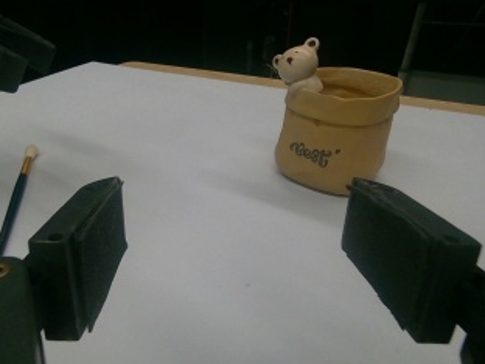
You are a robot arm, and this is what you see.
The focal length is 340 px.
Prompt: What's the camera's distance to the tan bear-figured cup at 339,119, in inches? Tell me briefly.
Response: The tan bear-figured cup at 339,119 sits 8.8in from the camera.

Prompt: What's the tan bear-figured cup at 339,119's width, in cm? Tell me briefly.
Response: From the image, the width of the tan bear-figured cup at 339,119 is estimated at 7.4cm.

